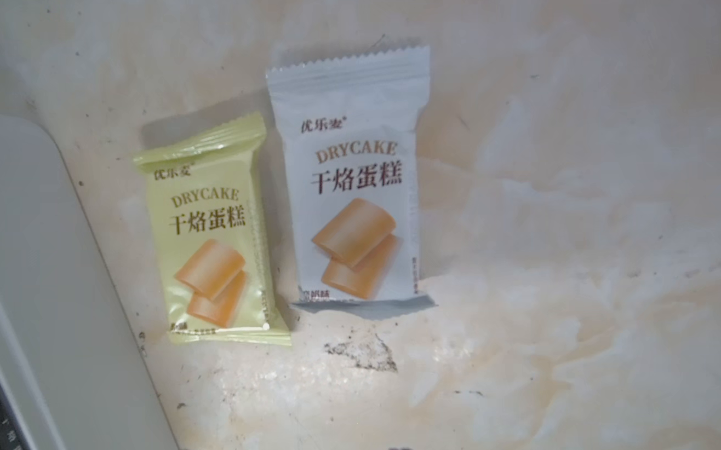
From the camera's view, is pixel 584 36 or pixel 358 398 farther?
pixel 358 398

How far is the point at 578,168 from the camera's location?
0.143 m

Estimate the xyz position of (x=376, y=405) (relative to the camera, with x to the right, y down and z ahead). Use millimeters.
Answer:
(6, 72, 159)

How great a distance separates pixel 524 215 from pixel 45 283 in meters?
0.177

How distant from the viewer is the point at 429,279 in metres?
0.150

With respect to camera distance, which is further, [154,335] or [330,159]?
[154,335]

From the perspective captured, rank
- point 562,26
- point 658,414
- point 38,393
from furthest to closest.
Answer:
point 658,414 → point 562,26 → point 38,393

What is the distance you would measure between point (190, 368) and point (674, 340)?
190 millimetres

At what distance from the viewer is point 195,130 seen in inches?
5.48

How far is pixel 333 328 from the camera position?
153mm

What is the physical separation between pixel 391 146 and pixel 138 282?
0.396 feet

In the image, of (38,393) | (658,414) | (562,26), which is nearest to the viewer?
(38,393)

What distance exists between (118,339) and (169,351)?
0.88 inches

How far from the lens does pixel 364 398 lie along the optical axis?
15.8cm

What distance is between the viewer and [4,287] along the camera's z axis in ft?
0.337

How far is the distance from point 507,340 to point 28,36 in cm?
22.3

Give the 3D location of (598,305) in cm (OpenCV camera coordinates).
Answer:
(8.5, 2.8, 15.1)

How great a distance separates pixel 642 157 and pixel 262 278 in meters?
0.135

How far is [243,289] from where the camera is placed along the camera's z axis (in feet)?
0.442

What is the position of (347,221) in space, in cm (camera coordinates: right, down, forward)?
(-0.6, -0.1, 13.1)

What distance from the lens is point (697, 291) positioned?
5.92 inches

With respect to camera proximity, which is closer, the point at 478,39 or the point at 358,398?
the point at 478,39

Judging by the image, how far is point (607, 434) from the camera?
160 mm
